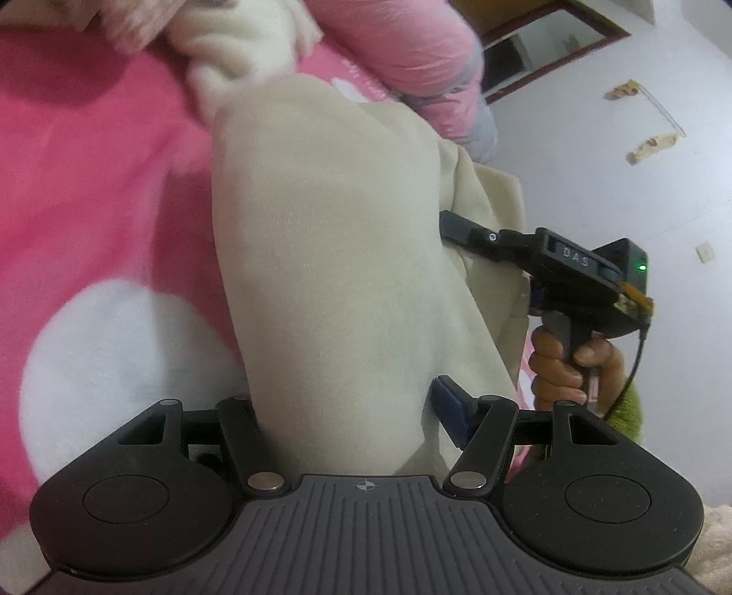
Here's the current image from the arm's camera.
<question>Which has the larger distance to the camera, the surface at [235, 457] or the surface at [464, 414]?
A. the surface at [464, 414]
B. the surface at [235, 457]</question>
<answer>A</answer>
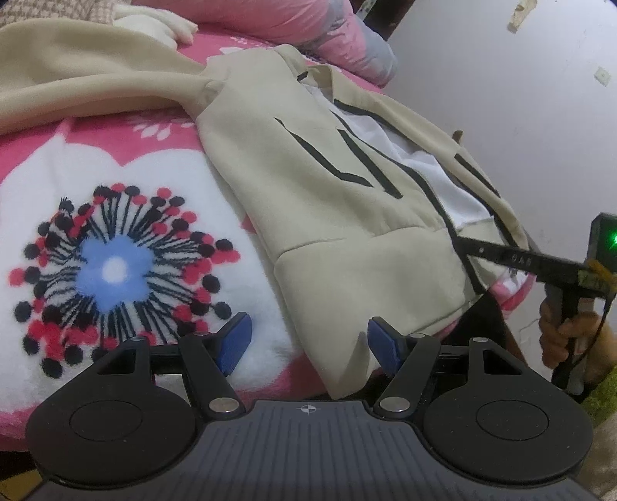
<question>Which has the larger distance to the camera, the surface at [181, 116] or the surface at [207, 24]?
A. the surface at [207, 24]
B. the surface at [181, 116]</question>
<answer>A</answer>
